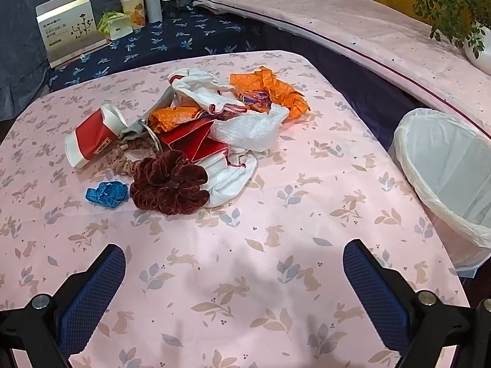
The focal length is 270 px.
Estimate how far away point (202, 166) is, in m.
0.280
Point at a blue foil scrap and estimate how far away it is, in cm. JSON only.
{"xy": [109, 193], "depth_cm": 27.6}
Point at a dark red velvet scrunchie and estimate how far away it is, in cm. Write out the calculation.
Location: (167, 184)
Edges: (167, 151), (170, 214)
Size in the image = sqrt((170 - 167)^2 + (214 - 151)^2) = 63 px
Actual size: about 6.4 cm
Depth = focal length * actual size / size in the image = 270 * 6.4 / 63 = 27.4 cm
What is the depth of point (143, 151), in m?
0.347
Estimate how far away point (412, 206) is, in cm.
25.6
